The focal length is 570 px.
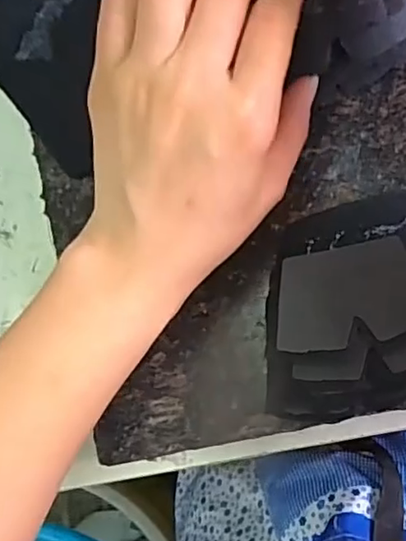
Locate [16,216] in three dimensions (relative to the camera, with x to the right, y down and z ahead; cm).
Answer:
(-11.5, -3.0, 41.2)

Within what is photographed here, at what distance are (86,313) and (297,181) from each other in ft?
0.518

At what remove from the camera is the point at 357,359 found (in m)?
0.294

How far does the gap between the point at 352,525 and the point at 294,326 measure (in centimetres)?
16.2

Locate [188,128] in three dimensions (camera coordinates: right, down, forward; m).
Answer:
(-0.003, -0.054, 0.244)

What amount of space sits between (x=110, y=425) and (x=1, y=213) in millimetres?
158

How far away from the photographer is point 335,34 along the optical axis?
0.309 m

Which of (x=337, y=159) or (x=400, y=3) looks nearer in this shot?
(x=400, y=3)

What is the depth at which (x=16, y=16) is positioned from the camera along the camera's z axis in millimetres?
331

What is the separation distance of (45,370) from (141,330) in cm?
4.3

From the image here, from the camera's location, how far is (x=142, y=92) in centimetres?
24.7

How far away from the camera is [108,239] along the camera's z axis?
0.265m

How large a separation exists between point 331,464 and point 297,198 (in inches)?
7.58

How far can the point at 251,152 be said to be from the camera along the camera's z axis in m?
0.248

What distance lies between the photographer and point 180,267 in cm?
26.0

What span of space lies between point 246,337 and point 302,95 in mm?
138

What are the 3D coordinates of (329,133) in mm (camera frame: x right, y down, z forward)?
(78, -80, 350)

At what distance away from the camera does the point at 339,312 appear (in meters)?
0.298

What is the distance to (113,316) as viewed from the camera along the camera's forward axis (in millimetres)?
256
